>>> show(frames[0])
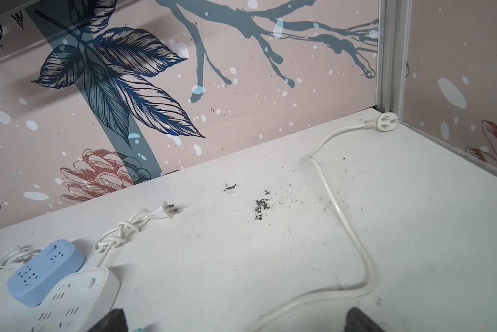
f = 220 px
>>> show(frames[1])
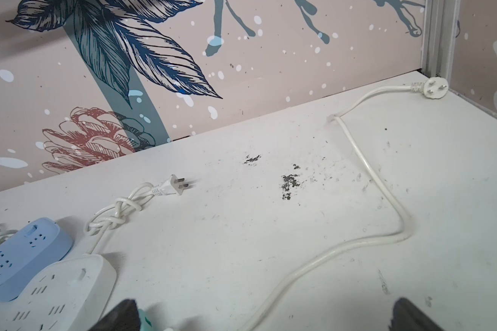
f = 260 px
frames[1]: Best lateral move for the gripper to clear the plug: right.
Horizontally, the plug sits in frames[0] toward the left.
